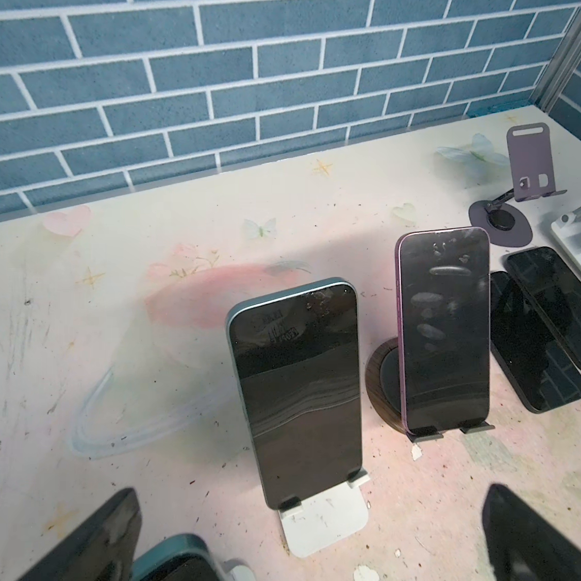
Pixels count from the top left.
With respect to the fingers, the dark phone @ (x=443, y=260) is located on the right.
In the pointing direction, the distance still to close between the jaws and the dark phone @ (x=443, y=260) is 0.17 meters.
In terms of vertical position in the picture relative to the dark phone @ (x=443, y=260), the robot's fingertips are further down.
